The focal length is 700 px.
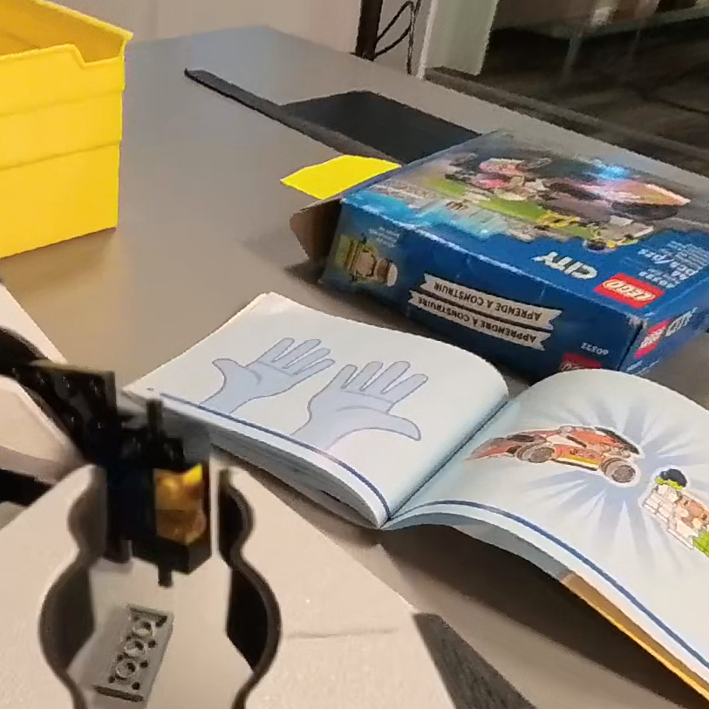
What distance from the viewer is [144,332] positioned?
1.169 ft

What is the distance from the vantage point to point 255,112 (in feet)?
2.195

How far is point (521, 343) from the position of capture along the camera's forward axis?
351mm

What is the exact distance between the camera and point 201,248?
17.39 inches

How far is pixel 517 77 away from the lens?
379.8cm
